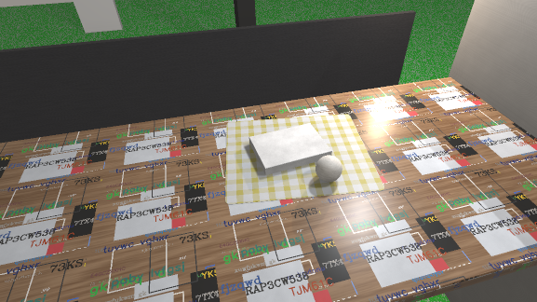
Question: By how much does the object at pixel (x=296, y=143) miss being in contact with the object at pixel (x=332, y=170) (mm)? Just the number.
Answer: 29

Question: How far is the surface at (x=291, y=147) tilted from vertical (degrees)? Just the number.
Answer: 90

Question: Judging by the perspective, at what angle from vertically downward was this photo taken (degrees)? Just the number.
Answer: 50

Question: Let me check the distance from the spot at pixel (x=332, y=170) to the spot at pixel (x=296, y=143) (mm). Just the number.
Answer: 140

